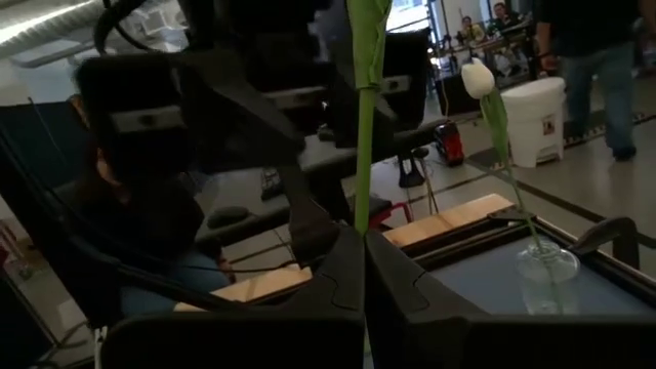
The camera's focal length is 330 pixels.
> What's the distance to point (380, 191) from the camera position?
About 3.06m
> Depth reading at point (442, 193)?
About 2.73m
> From the camera, how far is point (275, 187)?
About 1.03m
